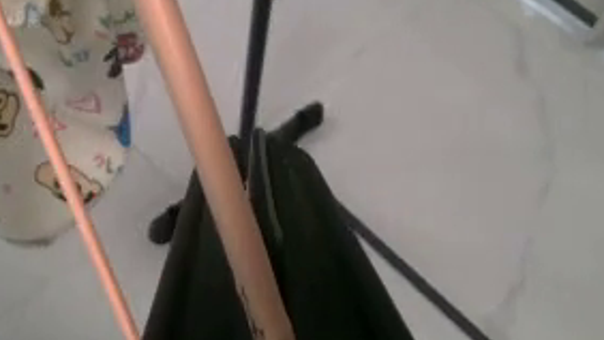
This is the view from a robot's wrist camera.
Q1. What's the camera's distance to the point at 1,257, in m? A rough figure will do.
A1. 1.10m

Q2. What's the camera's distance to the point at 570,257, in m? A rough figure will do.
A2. 1.29m

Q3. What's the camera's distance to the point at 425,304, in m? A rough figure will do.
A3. 1.20m

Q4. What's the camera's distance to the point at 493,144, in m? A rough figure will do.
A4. 1.38m

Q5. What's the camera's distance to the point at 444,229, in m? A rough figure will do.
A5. 1.28m

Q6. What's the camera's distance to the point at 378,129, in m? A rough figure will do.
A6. 1.36m

